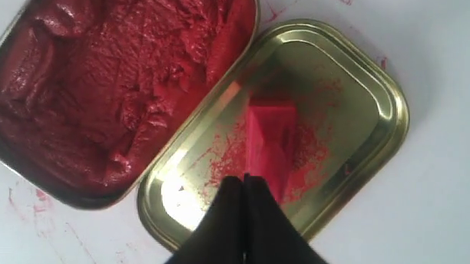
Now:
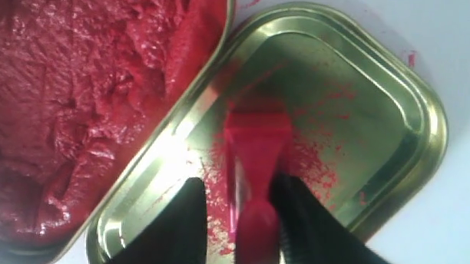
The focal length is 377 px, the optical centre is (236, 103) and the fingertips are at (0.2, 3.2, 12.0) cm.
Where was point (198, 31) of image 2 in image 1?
[233, 37]
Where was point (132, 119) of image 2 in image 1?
[182, 98]
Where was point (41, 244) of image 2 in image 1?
[106, 191]
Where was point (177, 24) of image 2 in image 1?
[217, 32]
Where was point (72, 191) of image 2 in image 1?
[134, 150]
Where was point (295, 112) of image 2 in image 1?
[298, 100]
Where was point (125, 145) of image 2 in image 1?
[175, 117]
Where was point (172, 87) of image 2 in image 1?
[211, 76]
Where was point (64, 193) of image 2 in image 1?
[127, 151]
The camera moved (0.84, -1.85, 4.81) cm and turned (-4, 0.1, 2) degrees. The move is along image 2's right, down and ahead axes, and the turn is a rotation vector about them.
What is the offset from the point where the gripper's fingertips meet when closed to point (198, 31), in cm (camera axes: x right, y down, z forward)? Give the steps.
Same point in image 1: (233, 37)
Lens distortion: small
With the camera's turn undone = (233, 37) rotated by (4, -0.1, -2) degrees = (229, 10)
Shift in x = 229 − 198 = 31 px
Pixels from centre = 229 − 236 = -7 px
Depth = (focal length × move right − pixels from centre × move ahead) / shift = (377 × 0.84 − (-7) × 4.81) / 31 = (316.68 − (-33.67)) / 31 = 350.35 / 31 = 11.3 cm
Right of the camera = (x − centre x) × depth / focal length = (198 − 236) × 11.3 / 377 = -1.1 cm
Down from the camera = (y − centre y) × depth / focal length = (31 − 103) × 11.3 / 377 = -2.2 cm
From the fingertips = (right, down, depth) − fingertips = (-1.1, -2.2, 11.3) − (0.2, 3.2, 12.0) = (-1.3, -5.4, -0.7) cm
Between the fingers? no
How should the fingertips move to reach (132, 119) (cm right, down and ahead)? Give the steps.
Same point in image 1: (182, 98)
Lens distortion: small
With the camera's turn undone = (182, 98) rotated by (4, -0.1, -2) degrees = (181, 74)
Shift in x = 181 − 132 = 49 px
Pixels from centre = 181 − 236 = -55 px
Depth = (focal length × move right − pixels from centre × move ahead) / shift = (377 × 0.84 − (-55) × 4.81) / 49 = (316.68 − (-264.55)) / 49 = 581.23 / 49 = 11.9 cm
Right of the camera = (x − centre x) × depth / focal length = (132 − 236) × 11.9 / 377 = -3.3 cm
Down from the camera = (y − centre y) × depth / focal length = (119 − 103) × 11.9 / 377 = 0.5 cm
From the fingertips = (right, down, depth) − fingertips = (-3.3, 0.5, 11.9) − (0.2, 3.2, 12.0) = (-3.5, -2.7, -0.1) cm
Between the fingers? no
